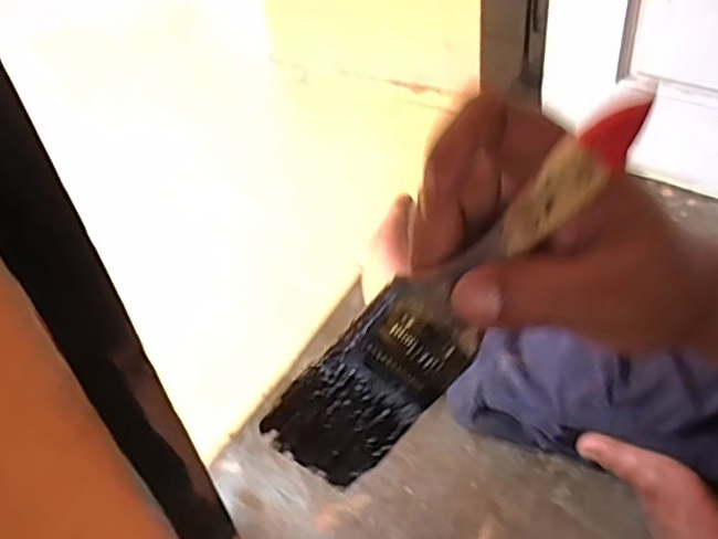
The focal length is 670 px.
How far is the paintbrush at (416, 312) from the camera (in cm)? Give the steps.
Edges: (654, 94), (297, 461)
Actual size parallel to the image plane ≈ 17.7 cm
Size in the image = sqrt((654 - 297)^2 + (461 - 94)^2) = 512 px
Distance = focal length * actual size / size in the image = 670 * 17.7 / 512 = 23.2 cm
